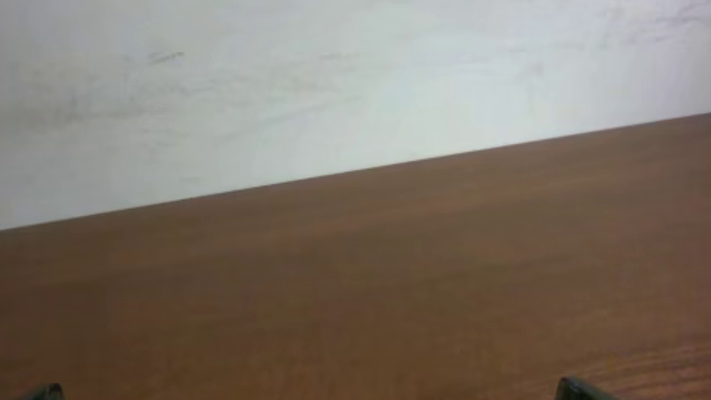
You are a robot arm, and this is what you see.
Which of the two, the surface at (512,390) or the surface at (549,288), is further from the camera?
Answer: The surface at (549,288)
How far back from the lens is the surface at (385,334) in centimeters?
Answer: 36.6 centimetres
Estimate depth: the surface at (118,321). (Unit: centimeters)
Answer: 39.4 centimetres
Please estimate how far the surface at (385,334) lies from the surface at (517,281). (Unit: centimeters)
Answer: 12.6 centimetres
I want to know how far the surface at (704,291) is from the camera. (Unit: centimeters)
Answer: 39.4 centimetres
